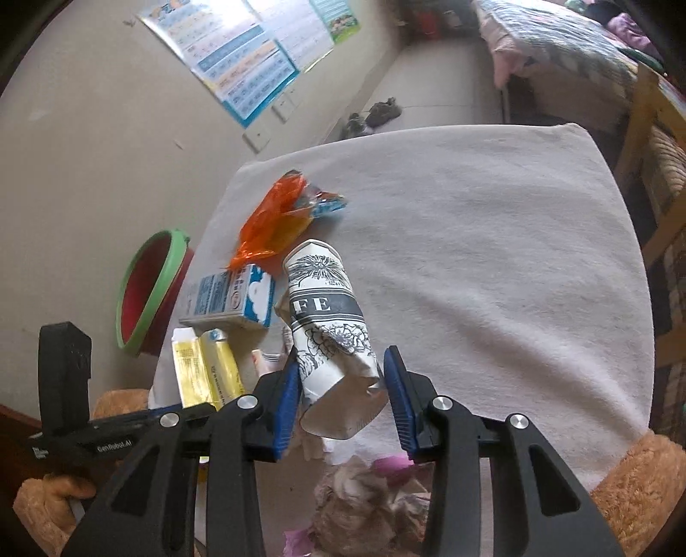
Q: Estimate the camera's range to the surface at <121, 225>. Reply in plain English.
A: 44.0 centimeters.
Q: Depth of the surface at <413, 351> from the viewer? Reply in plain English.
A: Looks like 17.4 centimeters.
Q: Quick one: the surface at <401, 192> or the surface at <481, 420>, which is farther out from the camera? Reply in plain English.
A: The surface at <401, 192>, I'd say.
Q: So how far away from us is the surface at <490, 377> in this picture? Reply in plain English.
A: Depth: 14.4 centimeters.
